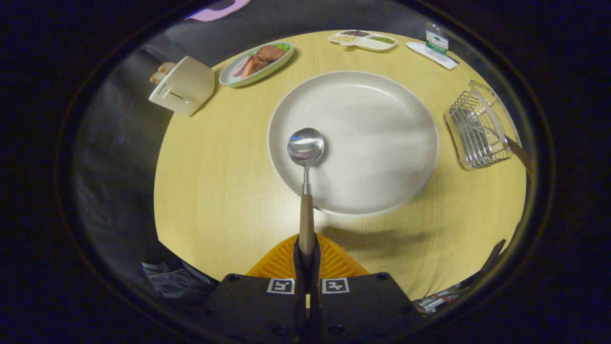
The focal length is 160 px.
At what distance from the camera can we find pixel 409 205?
15.4 cm

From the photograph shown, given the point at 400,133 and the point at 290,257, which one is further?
the point at 400,133

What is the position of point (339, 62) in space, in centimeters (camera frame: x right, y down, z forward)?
(6.2, -26.5, 22.4)

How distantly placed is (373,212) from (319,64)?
0.322 m

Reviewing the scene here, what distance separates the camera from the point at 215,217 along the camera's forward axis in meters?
0.225

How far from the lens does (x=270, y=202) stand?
203mm

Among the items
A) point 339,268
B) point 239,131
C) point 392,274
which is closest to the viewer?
point 339,268

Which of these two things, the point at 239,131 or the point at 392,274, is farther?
the point at 239,131

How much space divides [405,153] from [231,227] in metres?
0.270

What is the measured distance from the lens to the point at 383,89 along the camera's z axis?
17.5 centimetres

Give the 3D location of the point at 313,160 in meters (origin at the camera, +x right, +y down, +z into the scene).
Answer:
(0.005, -0.023, 0.176)

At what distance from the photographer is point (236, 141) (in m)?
0.243

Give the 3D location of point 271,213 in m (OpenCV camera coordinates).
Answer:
(-0.049, 0.054, 0.199)

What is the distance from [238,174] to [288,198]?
0.317ft

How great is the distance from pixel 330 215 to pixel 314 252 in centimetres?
7.4

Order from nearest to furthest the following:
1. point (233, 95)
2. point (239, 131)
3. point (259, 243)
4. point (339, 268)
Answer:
point (339, 268), point (259, 243), point (239, 131), point (233, 95)

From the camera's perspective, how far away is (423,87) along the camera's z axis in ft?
0.556

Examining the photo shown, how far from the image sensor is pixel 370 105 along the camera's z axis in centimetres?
18.4

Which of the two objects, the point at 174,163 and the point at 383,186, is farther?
the point at 174,163

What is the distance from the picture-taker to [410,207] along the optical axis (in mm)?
153

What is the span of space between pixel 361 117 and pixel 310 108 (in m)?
0.075

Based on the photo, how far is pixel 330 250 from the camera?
10.8cm

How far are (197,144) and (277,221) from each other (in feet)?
0.888
